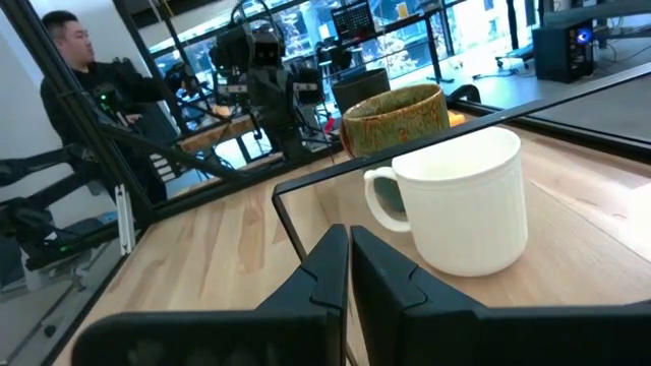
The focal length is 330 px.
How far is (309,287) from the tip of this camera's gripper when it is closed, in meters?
0.04

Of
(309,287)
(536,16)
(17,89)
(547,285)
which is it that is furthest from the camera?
(536,16)

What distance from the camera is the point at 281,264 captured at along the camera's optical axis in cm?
42.8

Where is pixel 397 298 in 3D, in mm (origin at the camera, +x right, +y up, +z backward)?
(14, -23, -65)

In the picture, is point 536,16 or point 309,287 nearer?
point 309,287

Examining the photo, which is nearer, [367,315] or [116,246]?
[367,315]

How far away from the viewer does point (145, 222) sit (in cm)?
72.4

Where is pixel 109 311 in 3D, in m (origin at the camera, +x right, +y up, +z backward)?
(-0.305, -0.181, -0.464)

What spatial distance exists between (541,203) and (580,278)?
11.6 cm

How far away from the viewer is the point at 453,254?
25.0 cm

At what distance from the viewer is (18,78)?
10.023ft

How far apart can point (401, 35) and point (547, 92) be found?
1.82m

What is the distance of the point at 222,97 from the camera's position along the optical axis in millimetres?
546

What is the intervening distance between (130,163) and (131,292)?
32.1 centimetres

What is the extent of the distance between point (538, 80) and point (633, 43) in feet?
3.11

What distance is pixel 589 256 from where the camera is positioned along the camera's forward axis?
283 millimetres

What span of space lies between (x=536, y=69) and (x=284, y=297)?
433.2 centimetres

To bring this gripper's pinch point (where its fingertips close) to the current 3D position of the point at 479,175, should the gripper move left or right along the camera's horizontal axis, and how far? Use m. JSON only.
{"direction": "right", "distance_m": 0.083}

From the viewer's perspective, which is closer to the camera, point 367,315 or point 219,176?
point 367,315

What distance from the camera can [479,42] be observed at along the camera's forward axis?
4380mm

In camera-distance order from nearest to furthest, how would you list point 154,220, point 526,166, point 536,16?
1. point 526,166
2. point 154,220
3. point 536,16

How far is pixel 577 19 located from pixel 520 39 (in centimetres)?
108.7

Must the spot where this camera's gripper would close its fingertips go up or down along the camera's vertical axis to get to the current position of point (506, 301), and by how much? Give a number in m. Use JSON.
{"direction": "down", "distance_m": 0.079}

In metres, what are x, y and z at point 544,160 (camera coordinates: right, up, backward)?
(0.296, 0.032, -0.442)

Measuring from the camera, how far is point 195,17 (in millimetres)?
3187

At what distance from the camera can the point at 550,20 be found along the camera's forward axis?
3.32m

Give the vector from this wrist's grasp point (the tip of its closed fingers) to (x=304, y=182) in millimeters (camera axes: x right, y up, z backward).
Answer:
(-20, 19, -45)
